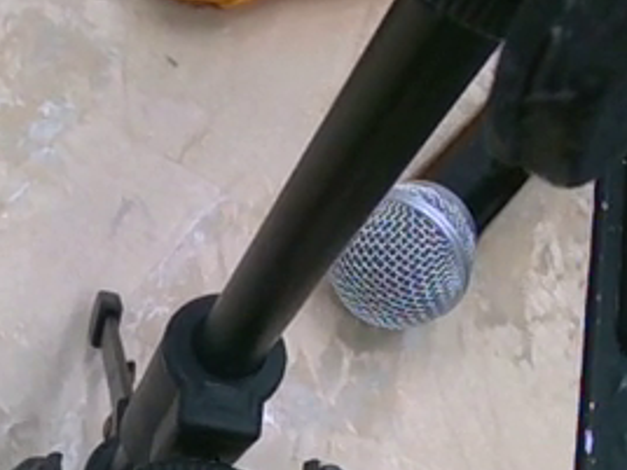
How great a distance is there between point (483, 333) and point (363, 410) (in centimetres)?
6.6

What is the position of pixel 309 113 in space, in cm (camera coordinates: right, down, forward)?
(-0.2, -4.8, 41.4)

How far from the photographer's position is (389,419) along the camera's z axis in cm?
35.9

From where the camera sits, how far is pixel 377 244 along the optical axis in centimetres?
34.0

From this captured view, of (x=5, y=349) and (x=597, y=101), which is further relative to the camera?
(x=5, y=349)

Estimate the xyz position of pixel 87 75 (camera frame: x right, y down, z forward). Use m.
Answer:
(-0.085, -0.059, 0.378)

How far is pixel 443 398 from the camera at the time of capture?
372 mm

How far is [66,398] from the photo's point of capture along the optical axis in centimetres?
31.3

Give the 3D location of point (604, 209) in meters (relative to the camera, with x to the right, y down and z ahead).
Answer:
(0.126, -0.010, 0.451)

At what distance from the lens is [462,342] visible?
1.275 feet

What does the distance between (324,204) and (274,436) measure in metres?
0.242

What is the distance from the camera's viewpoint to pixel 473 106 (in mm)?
450

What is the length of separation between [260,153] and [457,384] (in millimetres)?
116

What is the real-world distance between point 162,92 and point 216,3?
0.048 meters

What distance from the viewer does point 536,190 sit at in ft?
1.461

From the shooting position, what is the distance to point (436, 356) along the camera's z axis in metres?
0.381

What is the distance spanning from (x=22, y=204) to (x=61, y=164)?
0.075 feet

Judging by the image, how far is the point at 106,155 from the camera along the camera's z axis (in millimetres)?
364

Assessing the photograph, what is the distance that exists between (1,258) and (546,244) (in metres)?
0.226
